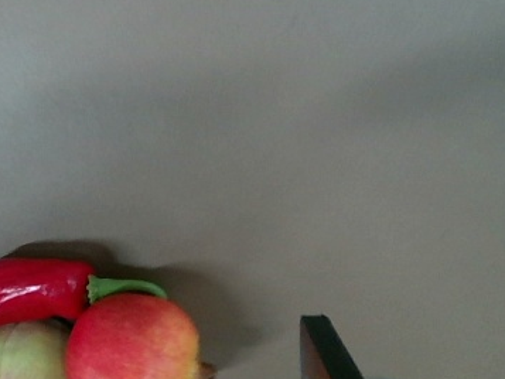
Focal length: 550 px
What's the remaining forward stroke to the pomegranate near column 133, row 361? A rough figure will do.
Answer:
~12cm
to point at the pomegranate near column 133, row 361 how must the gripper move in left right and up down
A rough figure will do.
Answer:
1cm left / 8cm down
